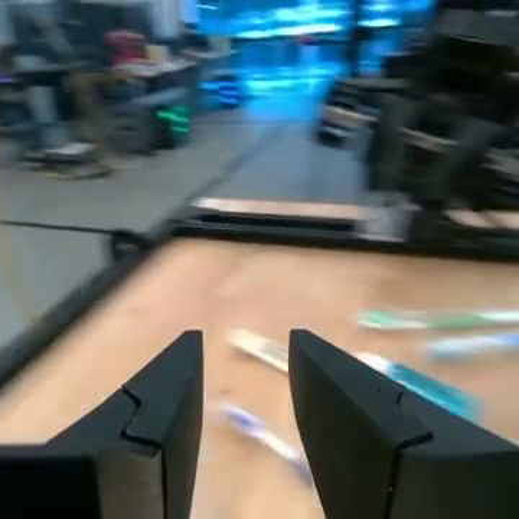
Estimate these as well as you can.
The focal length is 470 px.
the blue white-capped tube located at (248, 424) offset from the gripper tips along pointing direction = 8 in.
Image up/down needed from the gripper's centerline for the blue white-capped tube located at (248, 424) = Down.
the blue white-capped tube located at (248, 424) L/R of the jaws = Right.
